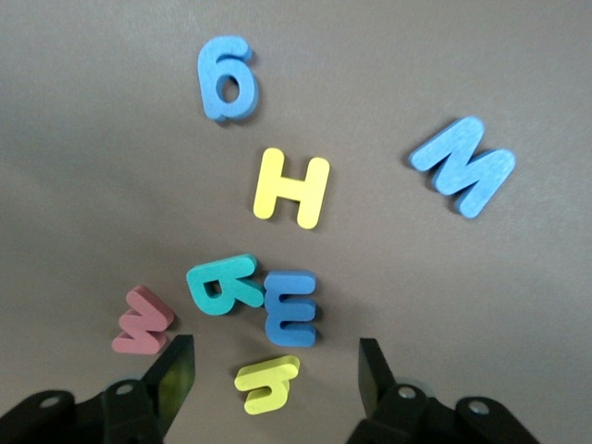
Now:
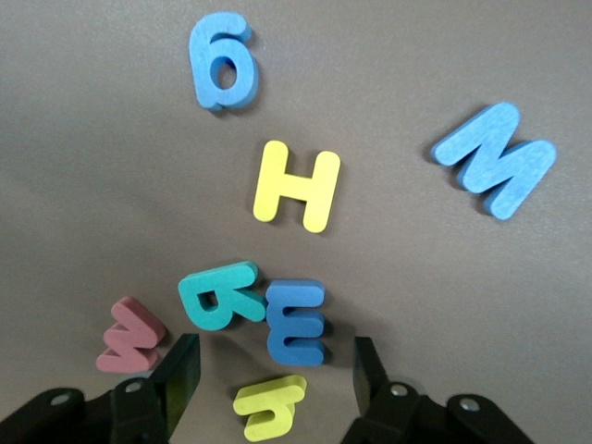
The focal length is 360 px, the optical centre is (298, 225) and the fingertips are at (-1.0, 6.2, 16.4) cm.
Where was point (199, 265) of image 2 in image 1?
[204, 257]
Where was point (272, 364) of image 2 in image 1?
[269, 345]
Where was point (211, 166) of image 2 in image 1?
[216, 169]
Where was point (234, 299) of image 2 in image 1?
[236, 287]
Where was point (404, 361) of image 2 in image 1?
[387, 343]
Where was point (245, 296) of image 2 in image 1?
[246, 285]
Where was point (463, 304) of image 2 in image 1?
[438, 292]
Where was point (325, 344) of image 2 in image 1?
[316, 327]
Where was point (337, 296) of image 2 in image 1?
[326, 285]
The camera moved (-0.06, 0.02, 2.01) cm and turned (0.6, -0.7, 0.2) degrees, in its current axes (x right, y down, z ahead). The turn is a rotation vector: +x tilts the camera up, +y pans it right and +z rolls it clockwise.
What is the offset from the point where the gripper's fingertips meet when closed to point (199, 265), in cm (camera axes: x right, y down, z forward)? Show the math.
Same point in image 1: (204, 257)
Lens distortion: small
With the camera's turn undone = (204, 257) rotated by (-0.6, 0.7, -0.2) degrees = (209, 261)
Shift in x = 209 − 199 = 10 px
Pixels from centre = 209 − 298 = -89 px
Depth = (focal length × move right − pixels from centre × move ahead) / shift = (360 × (-0.06) − (-89) × 2.01) / 10 = (-21.6 − (-178.89)) / 10 = 157.29 / 10 = 15.7 cm
Right of the camera = (x − centre x) × depth / focal length = (199 − 298) × 15.7 / 360 = -4.3 cm
Down from the camera = (y − centre y) × depth / focal length = (265 − 225) × 15.7 / 360 = 1.7 cm
Offset = (right, down, depth) − fingertips = (-4.3, 1.7, 15.7) − (-1.0, 6.2, 16.4) = (-3.3, -4.5, -0.7) cm
Is that point where the fingertips would close? no
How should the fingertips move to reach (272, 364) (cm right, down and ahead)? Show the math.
Same point in image 1: (269, 345)
Lens distortion: small
With the camera's turn undone = (269, 345) rotated by (-0.6, 0.7, -0.2) degrees = (274, 349)
Shift in y = 349 − 364 = -15 px
Pixels from centre = 349 − 225 = 124 px
Depth = (focal length × move down − pixels from centre × move ahead) / shift = (360 × 0.02 − 124 × 2.01) / (-15) = (7.2 − 249.24) / (-15) = -242.04 / (-15) = 16.1 cm
Right of the camera = (x − centre x) × depth / focal length = (272 − 298) × 16.1 / 360 = -1.2 cm
Down from the camera = (y − centre y) × depth / focal length = (364 − 225) × 16.1 / 360 = 6.2 cm
Offset = (right, down, depth) − fingertips = (-1.2, 6.2, 16.1) − (-1.0, 6.2, 16.4) = (-0.2, 0.0, -0.3) cm
Is that point where the fingertips would close? yes
